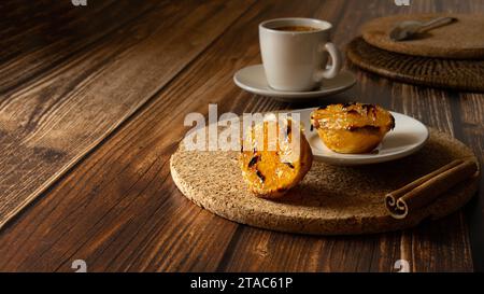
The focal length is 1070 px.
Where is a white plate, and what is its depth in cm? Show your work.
Pixel: (383, 153)
Edges: (310, 144), (427, 139)
Span in the image = sqrt((427 - 310)^2 + (144 - 139)^2) = 117 px
Real span: about 11.0 cm
Depth = focal length * real span / span in the image = 1070 * 11.0 / 117 = 100.6 cm
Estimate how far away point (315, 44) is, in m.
1.225
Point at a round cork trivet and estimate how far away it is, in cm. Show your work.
Pixel: (323, 191)
Edges: (183, 193), (475, 189)
Span in the image = sqrt((475 - 183)^2 + (193 - 189)^2) = 292 px
Real span: about 25.8 cm
Depth = focal length * real span / span in the image = 1070 * 25.8 / 292 = 94.5 cm
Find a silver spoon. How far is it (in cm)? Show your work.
Pixel: (417, 27)
Edges: (389, 35), (456, 18)
Span in the image = sqrt((456 - 389)^2 + (35 - 18)^2) = 69 px
Real span: about 9.1 cm
Depth = focal length * real span / span in the image = 1070 * 9.1 / 69 = 141.1 cm
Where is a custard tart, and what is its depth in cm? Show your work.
Pixel: (352, 126)
Edges: (311, 126), (394, 127)
Span in the image = sqrt((394 - 311)^2 + (127 - 126)^2) = 83 px
Real span: about 7.6 cm
Depth = focal length * real span / span in the image = 1070 * 7.6 / 83 = 98.0 cm
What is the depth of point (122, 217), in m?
0.938
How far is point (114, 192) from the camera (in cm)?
98.7
